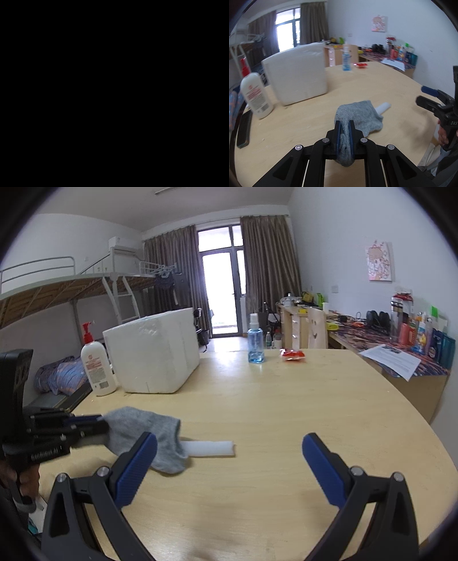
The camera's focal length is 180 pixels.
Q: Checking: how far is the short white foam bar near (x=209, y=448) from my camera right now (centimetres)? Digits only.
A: 21.0
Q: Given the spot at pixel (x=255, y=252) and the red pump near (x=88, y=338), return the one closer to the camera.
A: red pump near (x=88, y=338)
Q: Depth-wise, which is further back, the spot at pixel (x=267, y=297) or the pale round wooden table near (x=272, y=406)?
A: spot at pixel (x=267, y=297)
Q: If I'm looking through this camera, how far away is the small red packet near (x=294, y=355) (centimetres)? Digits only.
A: 43.2
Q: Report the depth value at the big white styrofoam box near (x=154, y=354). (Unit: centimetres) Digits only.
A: 31.5
